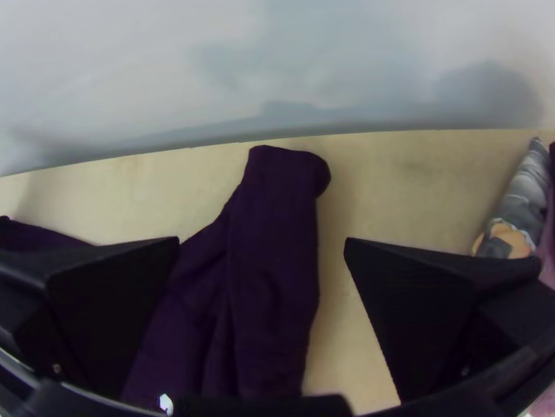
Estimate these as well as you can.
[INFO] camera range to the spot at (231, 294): 18.2 cm
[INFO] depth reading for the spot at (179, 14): 15.2 cm
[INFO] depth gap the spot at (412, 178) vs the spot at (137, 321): 14.3 cm
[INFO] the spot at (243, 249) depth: 18.9 cm
